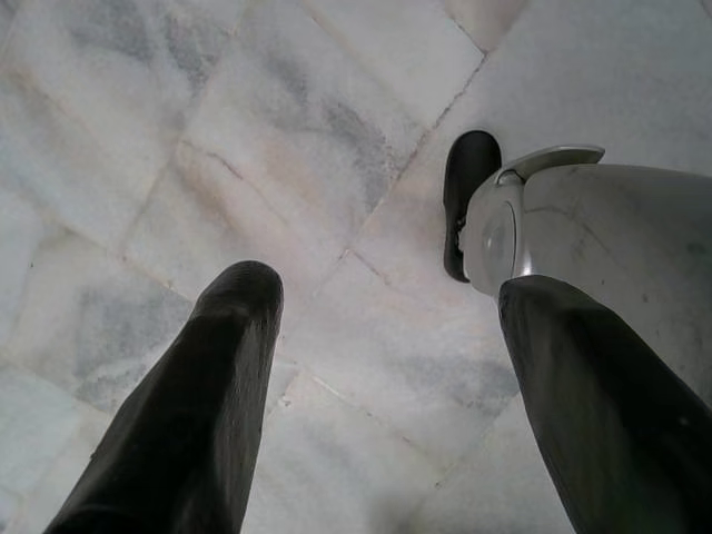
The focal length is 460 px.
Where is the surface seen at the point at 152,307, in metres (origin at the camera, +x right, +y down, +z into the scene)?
(-0.305, 0.060, 0.669)

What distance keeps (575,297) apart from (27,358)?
2.836 ft

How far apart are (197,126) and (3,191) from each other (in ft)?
1.052

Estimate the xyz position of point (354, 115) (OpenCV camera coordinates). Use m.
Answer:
(-0.006, -0.195, 0.579)

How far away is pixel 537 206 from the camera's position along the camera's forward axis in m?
0.227

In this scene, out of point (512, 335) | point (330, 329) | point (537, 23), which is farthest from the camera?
point (330, 329)

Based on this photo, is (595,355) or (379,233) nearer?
(595,355)

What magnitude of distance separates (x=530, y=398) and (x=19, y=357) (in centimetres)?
86.1

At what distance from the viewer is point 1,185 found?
659 mm

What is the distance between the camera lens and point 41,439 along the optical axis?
752mm

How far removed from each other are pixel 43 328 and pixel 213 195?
0.360 m

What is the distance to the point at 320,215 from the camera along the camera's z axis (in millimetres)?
610

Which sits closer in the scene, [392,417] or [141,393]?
[141,393]

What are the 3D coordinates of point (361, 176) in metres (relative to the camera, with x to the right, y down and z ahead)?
(0.003, -0.119, 0.594)

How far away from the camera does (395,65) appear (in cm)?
56.2

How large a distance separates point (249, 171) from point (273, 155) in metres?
0.040

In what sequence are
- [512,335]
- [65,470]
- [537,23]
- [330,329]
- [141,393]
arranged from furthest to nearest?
[65,470]
[330,329]
[537,23]
[512,335]
[141,393]

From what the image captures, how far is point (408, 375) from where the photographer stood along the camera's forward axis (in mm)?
642

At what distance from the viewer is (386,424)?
66.0cm

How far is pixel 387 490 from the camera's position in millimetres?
681

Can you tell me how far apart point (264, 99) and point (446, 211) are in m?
0.279

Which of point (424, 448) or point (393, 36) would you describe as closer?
point (393, 36)

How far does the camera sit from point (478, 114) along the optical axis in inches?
22.12
